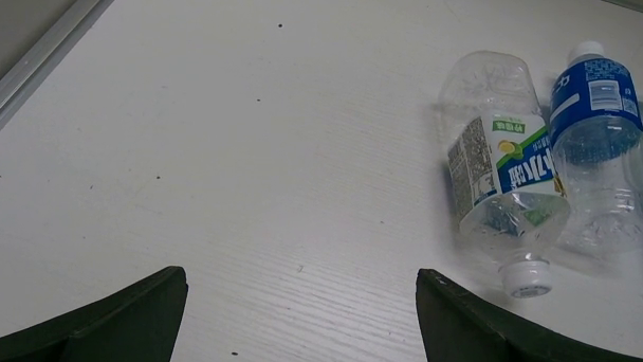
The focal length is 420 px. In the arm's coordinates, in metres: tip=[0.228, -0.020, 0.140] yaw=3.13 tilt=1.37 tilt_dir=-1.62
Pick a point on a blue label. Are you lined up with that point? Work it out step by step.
Blue label: pixel (594, 88)
Where the gripper would land, going straight down: (274, 353)
Offset right in the image: about 0.248 m
Offset up in the image: about 0.205 m
Image right, in the arm's axes = (cos(yaw), sin(yaw)) = (cos(3.13), sin(3.13)) = (-1.000, 0.012)
Image up, in the arm's axes = (-sin(yaw), cos(yaw)) = (-0.012, -1.000)
Move = offset right * image right + offset up * image up = 0.248 * (-1.000, 0.012) + 0.205 * (-0.012, -1.000) = (-0.250, -0.202) m
Goal = tip + move = (0.228, -0.020) + (-0.250, -0.202) = (-0.022, -0.222) m
Length of the move = sqrt((-0.250)^2 + (-0.202)^2) = 0.321 m
Lined up (within 0.02 m)? 0.321 >= 0.02, so no
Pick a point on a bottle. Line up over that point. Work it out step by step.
Bottle: pixel (513, 207)
Where the gripper would land, going straight down: (274, 353)
Offset right in the image: about 0.151 m
Offset up in the image: about 0.087 m
Image right, in the arm's axes = (cos(yaw), sin(yaw)) = (cos(3.13), sin(3.13)) = (-1.000, 0.012)
Image up, in the arm's axes = (-sin(yaw), cos(yaw)) = (-0.012, -1.000)
Move = offset right * image right + offset up * image up = 0.151 * (-1.000, 0.012) + 0.087 * (-0.012, -1.000) = (-0.152, -0.085) m
Goal = tip + move = (0.228, -0.020) + (-0.152, -0.085) = (0.076, -0.105) m
Length of the move = sqrt((-0.152)^2 + (-0.085)^2) = 0.174 m
Lined up already (within 0.02 m)? 0.174 >= 0.02, so no
